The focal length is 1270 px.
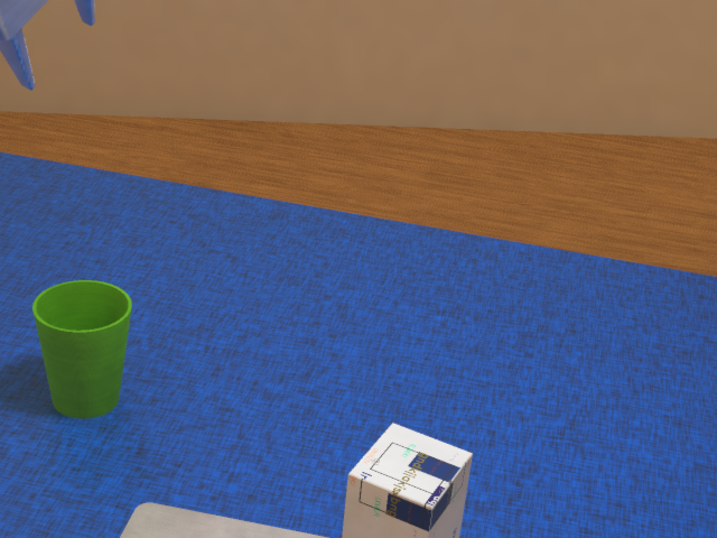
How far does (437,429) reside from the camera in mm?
1198

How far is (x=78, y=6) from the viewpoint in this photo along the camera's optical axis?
94.7 cm

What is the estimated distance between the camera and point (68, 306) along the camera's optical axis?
1182 millimetres

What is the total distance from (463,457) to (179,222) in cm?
72.7

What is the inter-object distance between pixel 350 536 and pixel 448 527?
6.8cm

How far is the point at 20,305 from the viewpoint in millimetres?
1324

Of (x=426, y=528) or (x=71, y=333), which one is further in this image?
(x=71, y=333)

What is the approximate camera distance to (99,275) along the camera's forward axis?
1.387 meters

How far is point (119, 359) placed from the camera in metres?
1.155

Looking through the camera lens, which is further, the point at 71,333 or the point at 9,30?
the point at 71,333

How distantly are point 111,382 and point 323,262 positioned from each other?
1.176 ft

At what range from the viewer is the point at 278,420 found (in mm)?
1191

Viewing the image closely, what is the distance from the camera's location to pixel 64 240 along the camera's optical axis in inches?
56.87

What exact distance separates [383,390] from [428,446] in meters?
0.381

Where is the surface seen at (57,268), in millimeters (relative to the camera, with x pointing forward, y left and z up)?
(1392, 328, 1)

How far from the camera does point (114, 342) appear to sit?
113.4cm

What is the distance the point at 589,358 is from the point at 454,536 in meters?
0.480

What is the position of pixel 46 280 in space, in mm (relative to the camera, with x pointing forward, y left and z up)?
(1369, 334, -13)

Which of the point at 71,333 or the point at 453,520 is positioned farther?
the point at 71,333

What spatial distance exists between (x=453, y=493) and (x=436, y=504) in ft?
0.108

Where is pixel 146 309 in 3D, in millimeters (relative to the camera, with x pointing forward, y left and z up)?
(1335, 223, -43)
